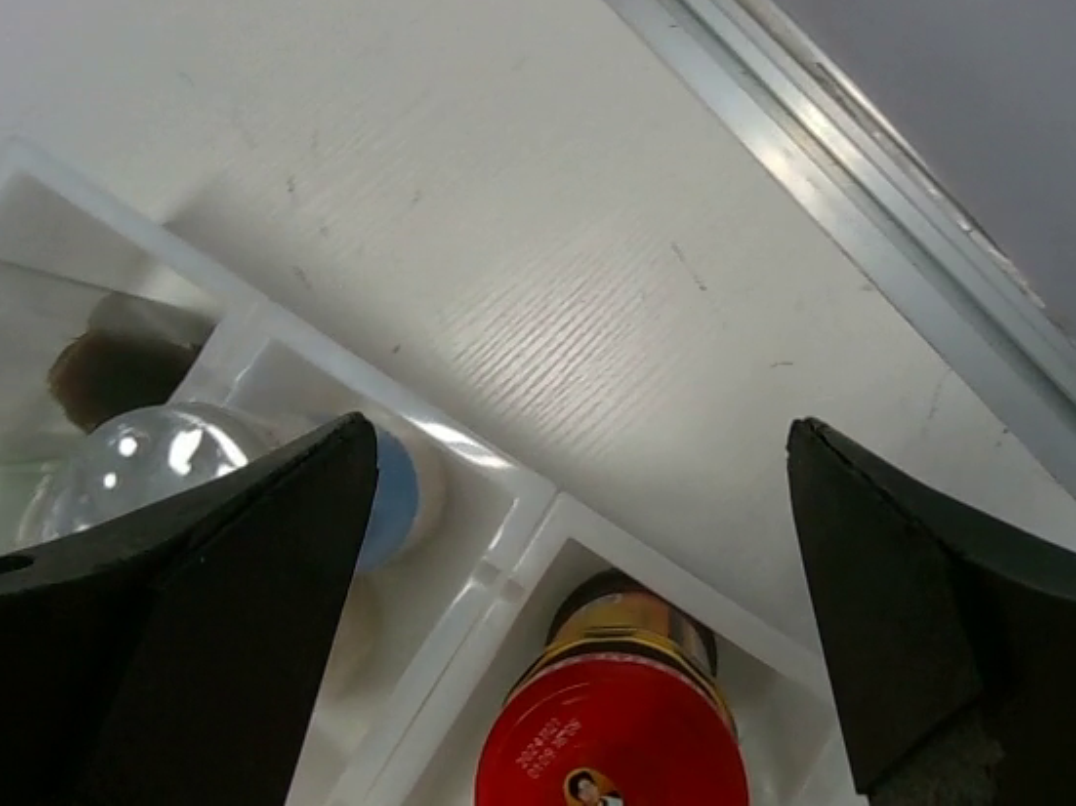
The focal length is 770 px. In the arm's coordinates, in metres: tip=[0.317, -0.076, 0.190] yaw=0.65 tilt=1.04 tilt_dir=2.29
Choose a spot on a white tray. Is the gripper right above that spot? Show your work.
White tray: at (467, 602)
Where the gripper would land: (644, 449)
Offset right in the image ≈ -0.052 m
Offset up in the image ≈ -0.052 m
Image right, in the arm's axes = (cos(yaw), sin(yaw)) = (cos(0.65), sin(0.65)) = (0.796, 0.605)
Image up, in the arm's axes = (-sin(yaw), cos(yaw)) = (-0.605, 0.796)
Move = offset right * image right + offset up * image up = -0.052 * (0.796, 0.605) + (-0.052) * (-0.605, 0.796) = (-0.010, -0.073) m
Target = tip + move = (0.317, -0.076) + (-0.010, -0.073) = (0.307, -0.149) m
Distance to move = sqrt((-0.010)^2 + (-0.073)^2) = 0.074 m
Lined up (within 0.02 m)? 0.074 >= 0.02, so no
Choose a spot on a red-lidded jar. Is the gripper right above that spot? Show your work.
Red-lidded jar: at (620, 719)
Where the gripper would land: (644, 449)
Offset right in the image ≈ 0.004 m
Offset up in the image ≈ -0.067 m
Image right, in the arm's axes = (cos(yaw), sin(yaw)) = (cos(0.65), sin(0.65)) = (0.796, 0.605)
Image up, in the arm's axes = (-sin(yaw), cos(yaw)) = (-0.605, 0.796)
Move = offset right * image right + offset up * image up = 0.004 * (0.796, 0.605) + (-0.067) * (-0.605, 0.796) = (0.044, -0.051) m
Target = tip + move = (0.317, -0.076) + (0.044, -0.051) = (0.361, -0.127) m
Distance to move = sqrt(0.044^2 + (-0.051)^2) = 0.067 m
Lined up (within 0.02 m)? 0.067 >= 0.02, so no
